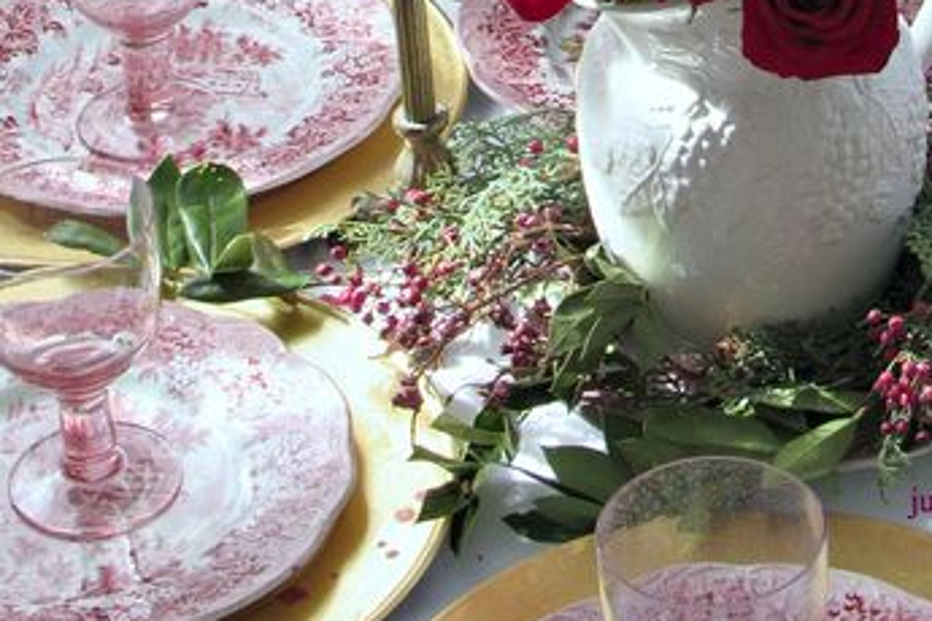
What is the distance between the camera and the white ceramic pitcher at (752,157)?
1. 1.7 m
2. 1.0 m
1.
